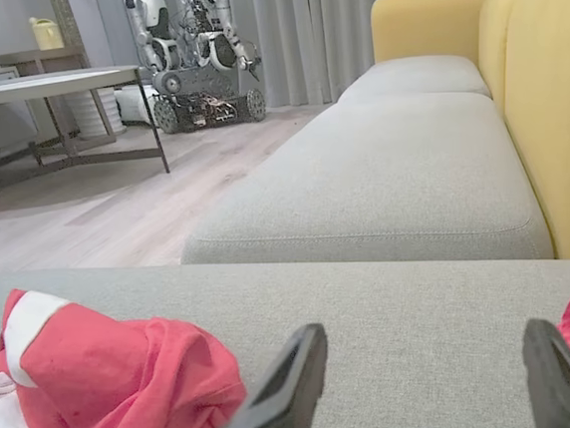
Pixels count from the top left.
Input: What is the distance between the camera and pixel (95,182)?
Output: 260.8 cm from the camera.
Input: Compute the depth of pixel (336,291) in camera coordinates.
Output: Roughly 46.3 cm.
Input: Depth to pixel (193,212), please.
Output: It's roughly 198.9 cm from the lens.
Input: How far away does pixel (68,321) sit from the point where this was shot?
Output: The camera is 33.3 cm from pixel (68,321).
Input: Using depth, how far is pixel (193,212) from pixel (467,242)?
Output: ~145.8 cm
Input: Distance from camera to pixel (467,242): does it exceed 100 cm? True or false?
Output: false
